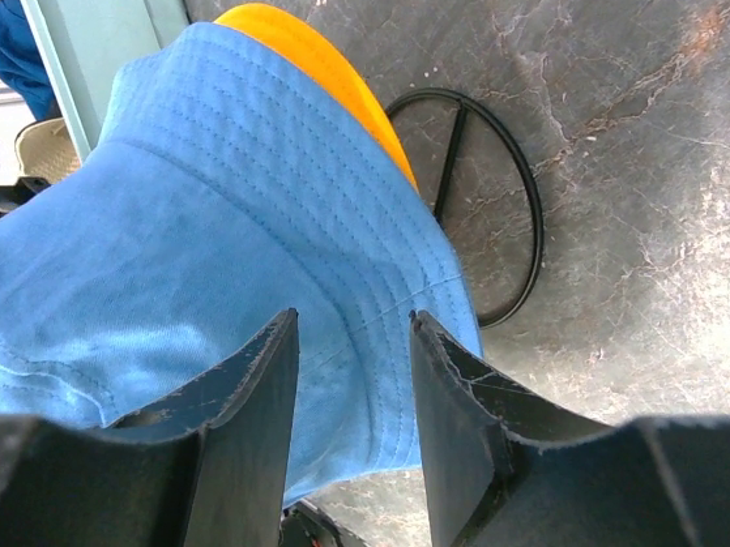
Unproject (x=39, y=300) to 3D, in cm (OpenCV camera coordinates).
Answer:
(-9.9, 0.8, 15.2)

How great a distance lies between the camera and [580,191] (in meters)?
0.227

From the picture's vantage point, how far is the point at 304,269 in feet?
0.579

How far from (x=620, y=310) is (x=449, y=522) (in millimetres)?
177

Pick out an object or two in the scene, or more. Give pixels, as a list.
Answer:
- thin black ring (517, 204)

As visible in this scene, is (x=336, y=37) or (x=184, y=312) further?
(x=336, y=37)

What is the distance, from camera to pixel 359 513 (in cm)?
56.4

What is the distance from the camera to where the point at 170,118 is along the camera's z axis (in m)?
0.181

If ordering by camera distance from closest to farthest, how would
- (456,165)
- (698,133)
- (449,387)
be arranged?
(449,387)
(698,133)
(456,165)

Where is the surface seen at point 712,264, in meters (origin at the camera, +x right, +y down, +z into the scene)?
(0.131, -0.003, 0.192)

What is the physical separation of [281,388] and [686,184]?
171mm

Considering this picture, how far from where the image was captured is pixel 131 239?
0.163m

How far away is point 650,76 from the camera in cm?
18.9

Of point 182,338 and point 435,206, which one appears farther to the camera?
point 435,206

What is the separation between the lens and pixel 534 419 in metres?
0.074

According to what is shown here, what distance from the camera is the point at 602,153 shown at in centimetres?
21.3

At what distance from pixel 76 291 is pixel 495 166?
0.198 metres

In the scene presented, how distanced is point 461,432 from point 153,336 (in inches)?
4.40
